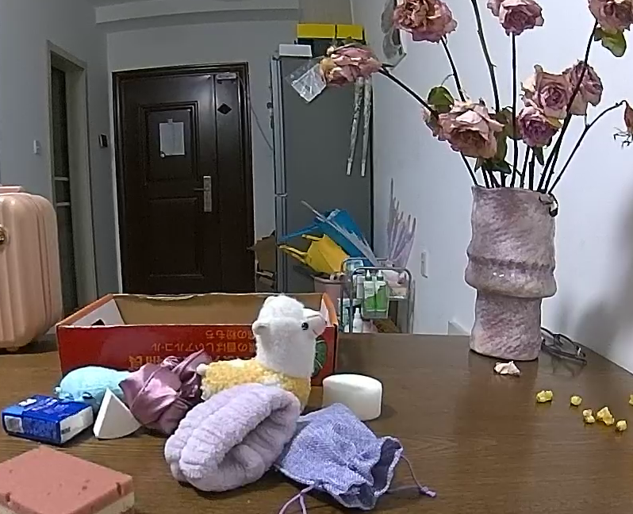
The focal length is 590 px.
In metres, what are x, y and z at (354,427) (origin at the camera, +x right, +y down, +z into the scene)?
(0.032, 0.131, 0.450)

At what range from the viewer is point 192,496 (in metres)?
0.391

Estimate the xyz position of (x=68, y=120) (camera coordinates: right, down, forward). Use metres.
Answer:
(-1.821, -1.124, 4.198)

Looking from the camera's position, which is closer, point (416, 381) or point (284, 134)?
point (416, 381)

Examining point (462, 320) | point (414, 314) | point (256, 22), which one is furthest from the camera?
point (256, 22)

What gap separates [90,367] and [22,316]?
0.261 m

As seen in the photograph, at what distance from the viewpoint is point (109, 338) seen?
2.094ft

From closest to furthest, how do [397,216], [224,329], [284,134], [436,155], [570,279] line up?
[224,329] < [570,279] < [436,155] < [397,216] < [284,134]

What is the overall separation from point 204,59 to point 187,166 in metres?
0.983

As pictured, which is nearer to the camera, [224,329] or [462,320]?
[224,329]

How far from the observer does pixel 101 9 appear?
453.6 cm

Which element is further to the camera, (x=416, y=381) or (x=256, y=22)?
(x=256, y=22)

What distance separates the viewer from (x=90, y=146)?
4343 millimetres

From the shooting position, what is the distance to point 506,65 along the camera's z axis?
1.323m

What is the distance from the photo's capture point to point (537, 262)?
0.781 meters

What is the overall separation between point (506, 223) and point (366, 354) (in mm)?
268

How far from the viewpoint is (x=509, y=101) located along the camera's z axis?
1.330 metres

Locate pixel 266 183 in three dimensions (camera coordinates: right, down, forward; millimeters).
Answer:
(-416, -639, 5101)

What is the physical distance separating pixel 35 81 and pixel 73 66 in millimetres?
877

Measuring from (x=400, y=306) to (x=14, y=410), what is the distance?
2.047 meters

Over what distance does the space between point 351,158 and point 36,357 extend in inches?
109.55

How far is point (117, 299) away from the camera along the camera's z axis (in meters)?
0.858

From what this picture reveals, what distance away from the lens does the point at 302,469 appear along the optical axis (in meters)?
0.413
